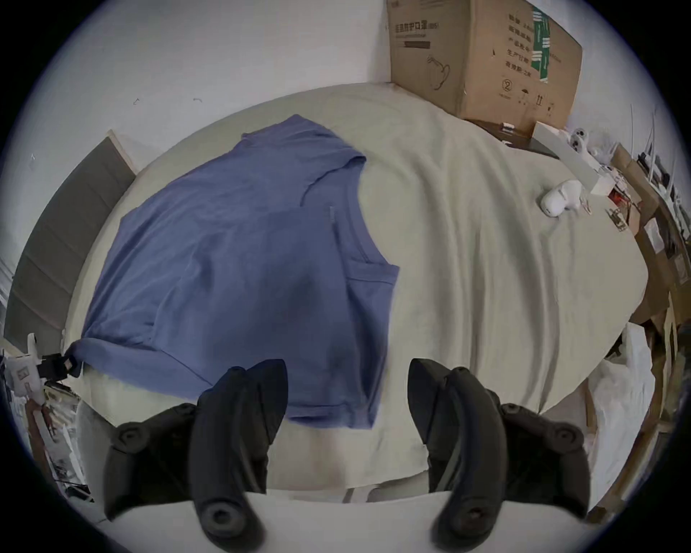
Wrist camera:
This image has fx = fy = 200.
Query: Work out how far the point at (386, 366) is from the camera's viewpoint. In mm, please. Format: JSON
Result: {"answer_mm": 144}
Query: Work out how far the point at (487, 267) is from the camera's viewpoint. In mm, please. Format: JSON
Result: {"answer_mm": 165}
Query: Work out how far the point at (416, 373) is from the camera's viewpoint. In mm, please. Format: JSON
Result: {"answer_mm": 101}
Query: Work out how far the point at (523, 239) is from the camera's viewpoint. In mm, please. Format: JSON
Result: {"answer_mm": 175}
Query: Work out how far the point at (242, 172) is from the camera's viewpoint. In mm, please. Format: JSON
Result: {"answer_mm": 304}
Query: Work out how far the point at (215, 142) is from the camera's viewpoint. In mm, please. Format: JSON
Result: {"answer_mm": 457}
